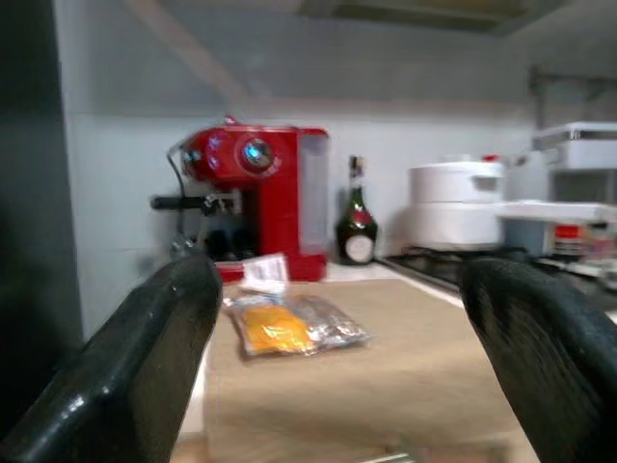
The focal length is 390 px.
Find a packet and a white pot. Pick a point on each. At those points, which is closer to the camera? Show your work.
Packet: at (288, 326), depth ≈ 41.0 cm
White pot: at (456, 205), depth ≈ 76.6 cm
Depths: 41.0 < 76.6
Closer to the camera: packet
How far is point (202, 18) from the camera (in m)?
0.844
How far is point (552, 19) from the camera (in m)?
1.017
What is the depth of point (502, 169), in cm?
77.9
